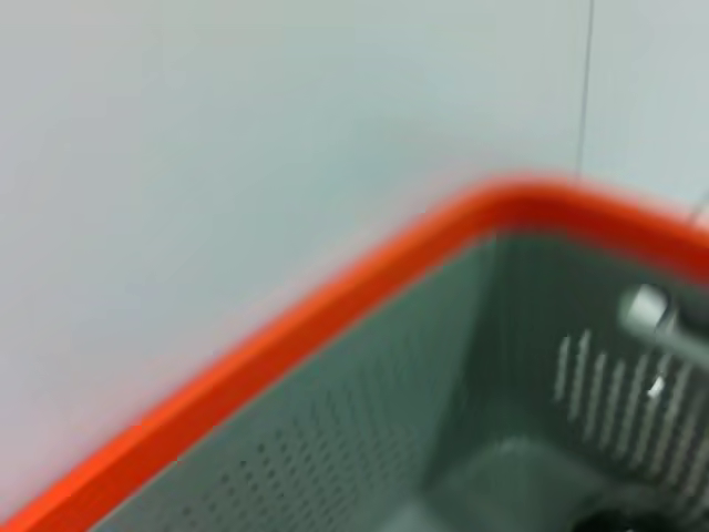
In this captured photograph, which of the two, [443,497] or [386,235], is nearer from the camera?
[386,235]

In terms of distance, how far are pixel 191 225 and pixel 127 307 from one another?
0.039 m

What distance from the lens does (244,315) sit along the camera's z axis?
295 mm

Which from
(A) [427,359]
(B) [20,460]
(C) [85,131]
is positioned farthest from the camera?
(A) [427,359]

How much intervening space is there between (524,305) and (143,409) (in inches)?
7.95

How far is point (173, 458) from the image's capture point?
0.921 feet

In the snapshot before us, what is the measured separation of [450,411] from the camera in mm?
412

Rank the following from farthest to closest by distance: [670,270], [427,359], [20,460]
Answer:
[427,359]
[670,270]
[20,460]

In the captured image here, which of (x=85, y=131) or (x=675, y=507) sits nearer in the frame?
(x=85, y=131)

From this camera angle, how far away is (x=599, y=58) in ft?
1.285

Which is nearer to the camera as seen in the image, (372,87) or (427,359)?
(372,87)

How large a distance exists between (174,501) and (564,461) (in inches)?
10.06

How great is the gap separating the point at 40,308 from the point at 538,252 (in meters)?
0.231

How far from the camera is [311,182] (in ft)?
0.935

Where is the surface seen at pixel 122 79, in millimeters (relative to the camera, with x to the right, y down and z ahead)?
(-71, -61, 216)

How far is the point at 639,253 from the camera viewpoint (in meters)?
0.313

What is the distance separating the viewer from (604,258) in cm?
32.4

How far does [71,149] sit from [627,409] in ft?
1.008

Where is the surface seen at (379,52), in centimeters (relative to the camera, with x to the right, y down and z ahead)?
(1.3, -8.9, 27.7)

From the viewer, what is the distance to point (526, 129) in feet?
1.219

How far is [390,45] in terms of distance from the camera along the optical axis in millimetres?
279

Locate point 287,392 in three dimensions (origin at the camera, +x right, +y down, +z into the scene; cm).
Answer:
(-2.7, 5.6, 30.9)

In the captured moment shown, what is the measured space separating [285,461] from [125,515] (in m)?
0.080
